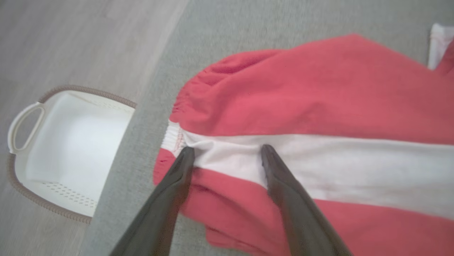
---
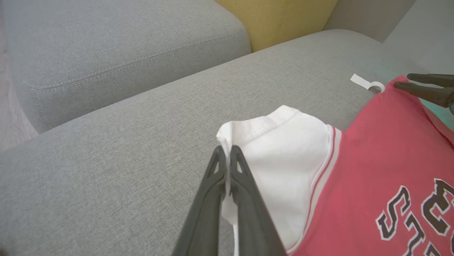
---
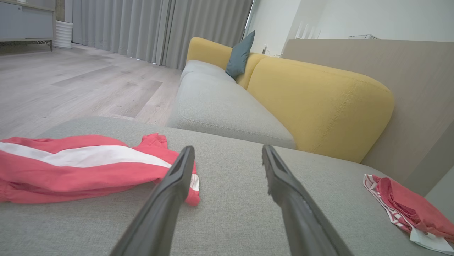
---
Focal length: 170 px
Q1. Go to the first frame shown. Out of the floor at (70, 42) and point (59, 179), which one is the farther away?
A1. floor at (70, 42)

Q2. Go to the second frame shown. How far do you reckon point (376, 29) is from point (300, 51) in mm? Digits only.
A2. 423

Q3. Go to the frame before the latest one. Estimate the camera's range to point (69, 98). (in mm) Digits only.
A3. 297

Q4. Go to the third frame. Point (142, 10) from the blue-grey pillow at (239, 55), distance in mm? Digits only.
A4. 2377

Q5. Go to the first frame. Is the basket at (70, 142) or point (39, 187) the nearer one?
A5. point (39, 187)

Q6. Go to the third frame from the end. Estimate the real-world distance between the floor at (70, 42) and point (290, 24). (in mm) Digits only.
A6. 774

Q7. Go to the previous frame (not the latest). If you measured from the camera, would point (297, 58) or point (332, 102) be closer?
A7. point (332, 102)

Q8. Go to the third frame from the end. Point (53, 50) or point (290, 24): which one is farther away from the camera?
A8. point (53, 50)

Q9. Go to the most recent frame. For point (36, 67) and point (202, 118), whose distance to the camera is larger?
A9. point (36, 67)

